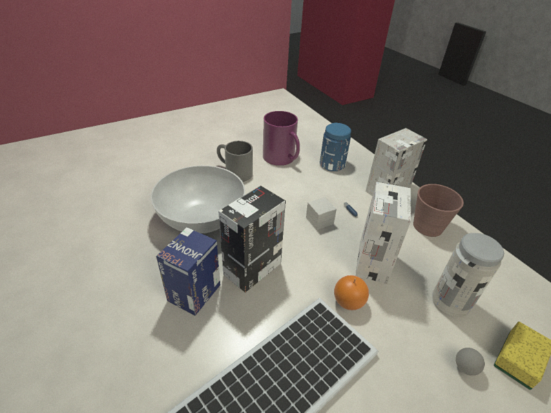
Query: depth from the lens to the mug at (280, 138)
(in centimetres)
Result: 94.0 centimetres
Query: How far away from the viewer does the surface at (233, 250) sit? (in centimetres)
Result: 63.4 centimetres
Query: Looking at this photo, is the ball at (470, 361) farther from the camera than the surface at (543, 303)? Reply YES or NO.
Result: NO
